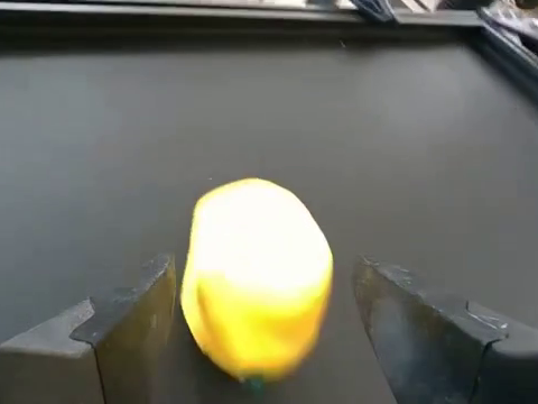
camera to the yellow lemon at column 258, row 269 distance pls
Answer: About 106mm.
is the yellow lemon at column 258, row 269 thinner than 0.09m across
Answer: Yes.
